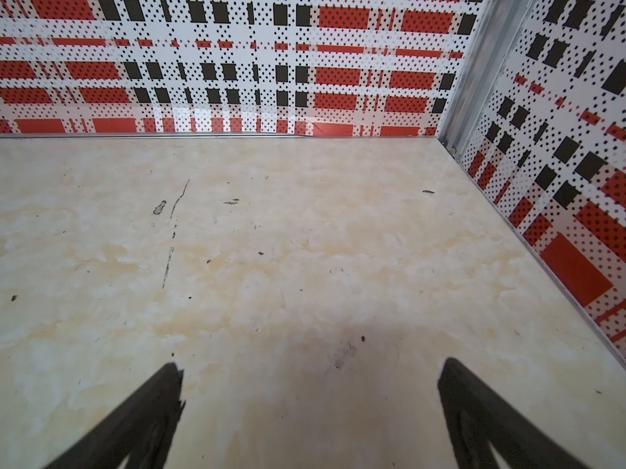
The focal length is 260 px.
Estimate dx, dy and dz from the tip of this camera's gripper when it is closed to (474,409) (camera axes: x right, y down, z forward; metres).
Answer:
(0.046, -0.005, -0.024)

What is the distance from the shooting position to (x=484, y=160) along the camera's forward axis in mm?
405

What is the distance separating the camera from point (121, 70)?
37.3 centimetres

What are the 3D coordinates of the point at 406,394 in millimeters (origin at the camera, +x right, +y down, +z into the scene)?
(61, 98, 175)

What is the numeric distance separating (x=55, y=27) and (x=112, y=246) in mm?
317

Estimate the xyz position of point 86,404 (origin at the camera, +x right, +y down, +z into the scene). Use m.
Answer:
(-0.140, 0.098, 0.161)

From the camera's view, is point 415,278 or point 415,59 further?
point 415,59

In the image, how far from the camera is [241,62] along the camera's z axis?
1.245ft

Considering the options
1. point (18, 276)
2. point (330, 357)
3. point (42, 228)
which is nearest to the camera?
point (330, 357)

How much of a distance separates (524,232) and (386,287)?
0.782 ft

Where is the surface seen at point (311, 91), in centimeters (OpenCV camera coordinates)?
(-0.3, -21.1, 41.0)

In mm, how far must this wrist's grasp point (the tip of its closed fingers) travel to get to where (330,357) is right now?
99

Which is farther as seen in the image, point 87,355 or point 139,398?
point 87,355

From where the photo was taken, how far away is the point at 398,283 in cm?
23.2

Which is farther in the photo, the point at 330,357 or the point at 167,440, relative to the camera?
the point at 330,357

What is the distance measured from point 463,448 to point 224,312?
0.555 ft

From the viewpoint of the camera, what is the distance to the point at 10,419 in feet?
0.50

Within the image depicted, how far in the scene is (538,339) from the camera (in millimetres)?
205

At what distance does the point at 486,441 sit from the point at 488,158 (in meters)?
0.42

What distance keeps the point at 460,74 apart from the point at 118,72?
19.95 inches

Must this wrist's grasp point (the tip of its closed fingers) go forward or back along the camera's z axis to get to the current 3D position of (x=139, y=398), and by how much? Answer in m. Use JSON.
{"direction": "back", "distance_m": 0.017}

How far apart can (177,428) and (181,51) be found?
1.386ft

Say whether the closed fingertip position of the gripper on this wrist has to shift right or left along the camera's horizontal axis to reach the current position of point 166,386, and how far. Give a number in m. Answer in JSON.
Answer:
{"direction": "left", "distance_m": 0.048}

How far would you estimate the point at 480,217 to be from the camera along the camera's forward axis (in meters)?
0.29

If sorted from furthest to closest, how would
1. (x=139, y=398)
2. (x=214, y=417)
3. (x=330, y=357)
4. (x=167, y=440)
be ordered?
(x=330, y=357) → (x=214, y=417) → (x=167, y=440) → (x=139, y=398)

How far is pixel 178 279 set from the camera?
222 millimetres

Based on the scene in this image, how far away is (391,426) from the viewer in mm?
163
